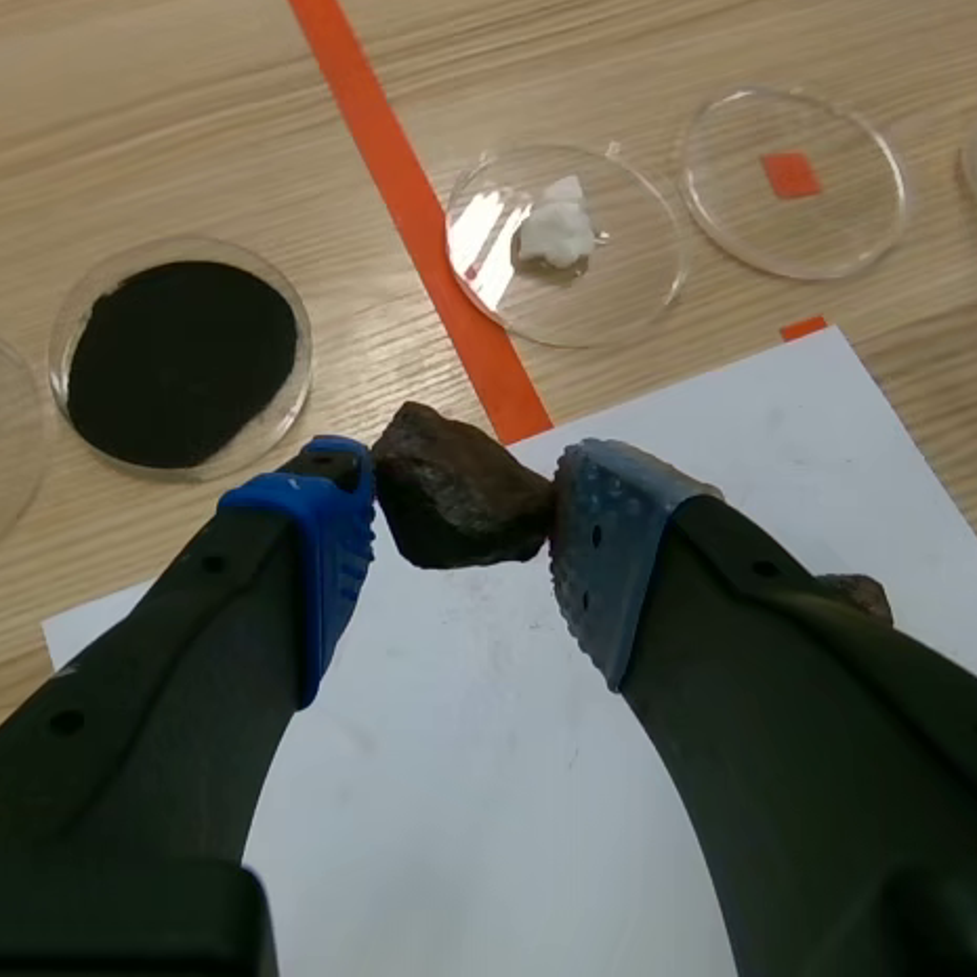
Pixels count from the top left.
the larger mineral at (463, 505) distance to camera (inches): 5.5
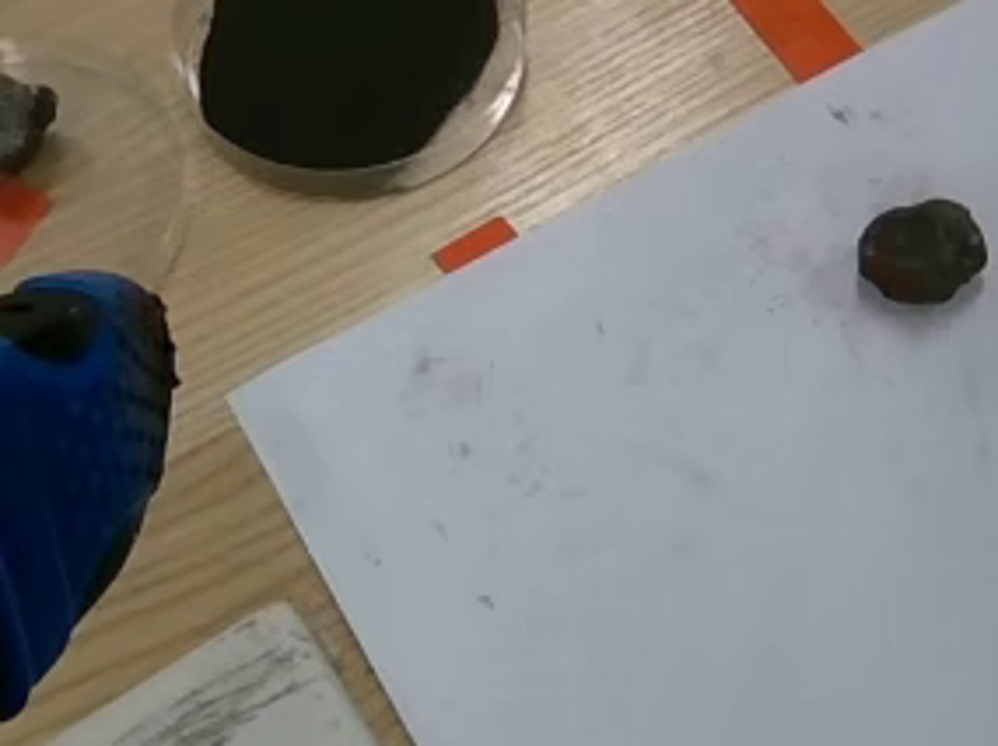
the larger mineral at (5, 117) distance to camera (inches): 12.7
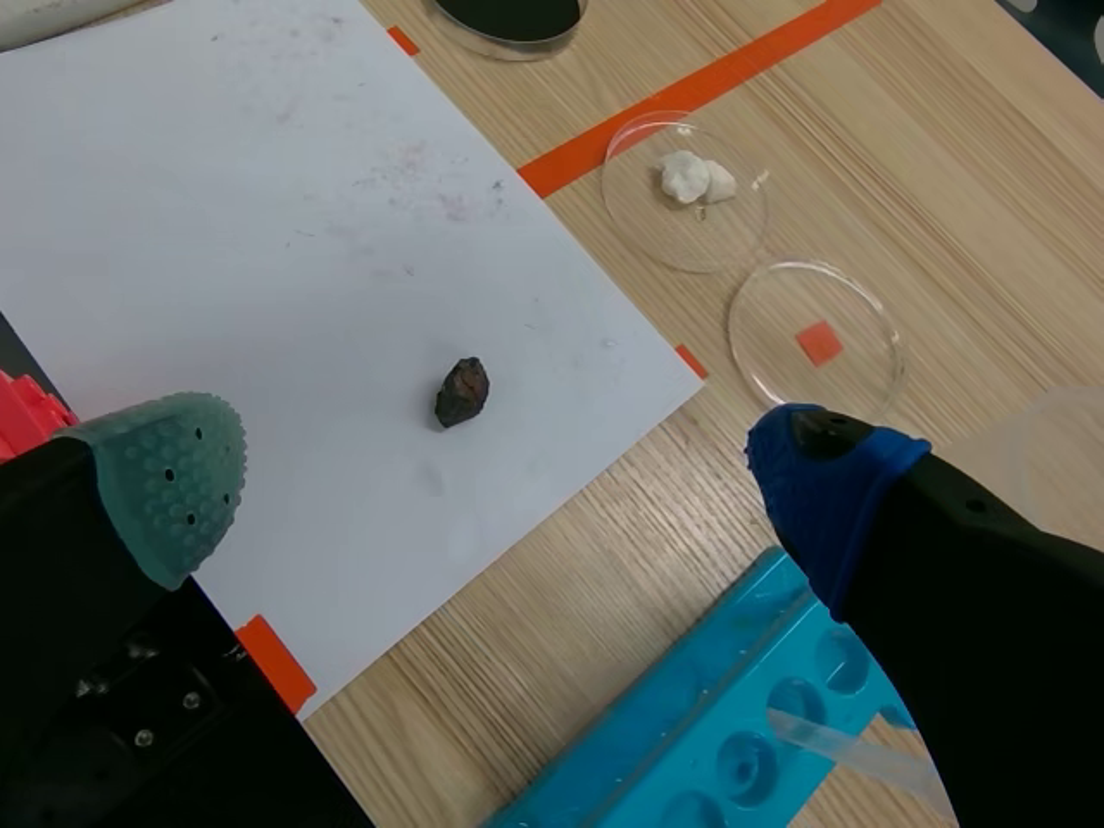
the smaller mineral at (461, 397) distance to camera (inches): 10.4
